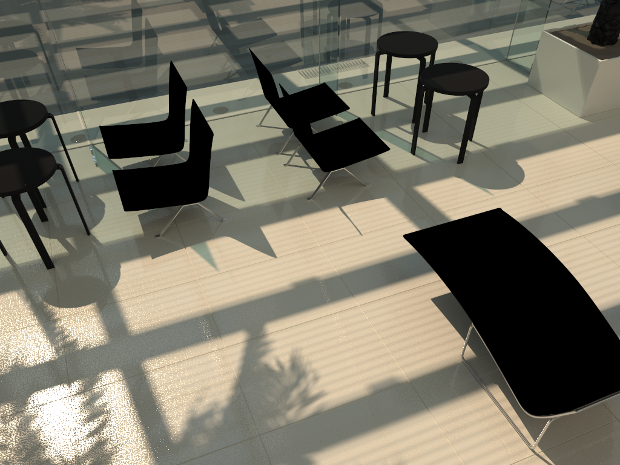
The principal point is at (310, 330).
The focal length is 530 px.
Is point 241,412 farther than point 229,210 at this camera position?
No

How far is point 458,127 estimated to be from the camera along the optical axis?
618cm

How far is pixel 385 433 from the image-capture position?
3512mm

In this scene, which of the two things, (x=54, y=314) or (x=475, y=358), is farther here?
(x=54, y=314)

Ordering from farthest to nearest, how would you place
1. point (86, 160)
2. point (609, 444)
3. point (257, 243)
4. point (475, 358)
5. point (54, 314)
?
point (86, 160)
point (257, 243)
point (54, 314)
point (475, 358)
point (609, 444)

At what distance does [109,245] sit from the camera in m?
4.84

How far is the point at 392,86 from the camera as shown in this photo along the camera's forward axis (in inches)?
272

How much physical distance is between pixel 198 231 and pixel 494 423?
122 inches

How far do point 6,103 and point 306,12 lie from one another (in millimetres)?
3303

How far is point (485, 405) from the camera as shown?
364cm

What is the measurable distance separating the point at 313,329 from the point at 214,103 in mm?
3596

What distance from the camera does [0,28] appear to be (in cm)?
496

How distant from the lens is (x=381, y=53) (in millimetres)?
5859

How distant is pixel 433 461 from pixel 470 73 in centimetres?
407

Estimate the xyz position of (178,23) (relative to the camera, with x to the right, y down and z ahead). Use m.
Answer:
(-1.37, -3.21, 5.51)

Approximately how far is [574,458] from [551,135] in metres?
4.17

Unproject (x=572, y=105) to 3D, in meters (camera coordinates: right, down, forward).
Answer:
(3.15, -2.71, 6.33)

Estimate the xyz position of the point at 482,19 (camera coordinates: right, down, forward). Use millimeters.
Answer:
(2224, -4017, 6817)

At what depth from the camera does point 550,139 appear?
19.6 ft

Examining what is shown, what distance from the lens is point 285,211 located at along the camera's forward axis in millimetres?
5153

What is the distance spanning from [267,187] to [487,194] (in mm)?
2218

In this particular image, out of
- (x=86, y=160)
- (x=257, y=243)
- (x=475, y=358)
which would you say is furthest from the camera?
(x=86, y=160)

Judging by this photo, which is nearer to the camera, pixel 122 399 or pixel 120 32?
pixel 122 399
